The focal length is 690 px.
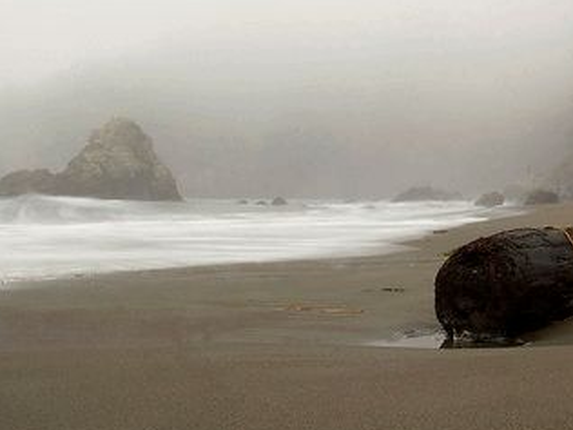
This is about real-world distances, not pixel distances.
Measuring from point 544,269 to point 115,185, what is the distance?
133 ft

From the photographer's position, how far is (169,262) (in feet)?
26.1

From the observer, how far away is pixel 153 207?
1281 inches

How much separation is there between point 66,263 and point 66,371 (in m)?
5.27

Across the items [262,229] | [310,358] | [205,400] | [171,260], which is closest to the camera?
[205,400]

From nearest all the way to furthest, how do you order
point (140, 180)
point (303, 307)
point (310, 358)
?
point (310, 358)
point (303, 307)
point (140, 180)

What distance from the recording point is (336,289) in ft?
16.9

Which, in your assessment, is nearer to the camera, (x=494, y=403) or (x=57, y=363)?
(x=494, y=403)

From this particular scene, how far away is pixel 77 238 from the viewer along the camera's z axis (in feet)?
39.0

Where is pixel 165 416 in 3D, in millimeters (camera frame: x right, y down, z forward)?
(-323, 539, 1908)

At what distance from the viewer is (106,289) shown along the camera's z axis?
523 cm

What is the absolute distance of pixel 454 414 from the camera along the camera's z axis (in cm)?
180

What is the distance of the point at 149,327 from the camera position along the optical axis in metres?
3.55

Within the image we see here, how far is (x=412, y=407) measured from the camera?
1.89 meters

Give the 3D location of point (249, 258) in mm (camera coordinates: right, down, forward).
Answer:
(-446, 519, 8424)

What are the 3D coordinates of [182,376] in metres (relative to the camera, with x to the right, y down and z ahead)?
(-0.35, 0.54, 2.38)

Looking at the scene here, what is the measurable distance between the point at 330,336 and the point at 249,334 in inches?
15.2

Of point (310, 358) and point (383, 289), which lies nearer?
point (310, 358)

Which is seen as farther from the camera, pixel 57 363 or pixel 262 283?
pixel 262 283

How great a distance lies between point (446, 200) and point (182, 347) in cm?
4767

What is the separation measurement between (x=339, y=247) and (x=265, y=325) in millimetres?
6561

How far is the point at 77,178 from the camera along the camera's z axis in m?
40.7

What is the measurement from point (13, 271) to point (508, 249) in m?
4.97
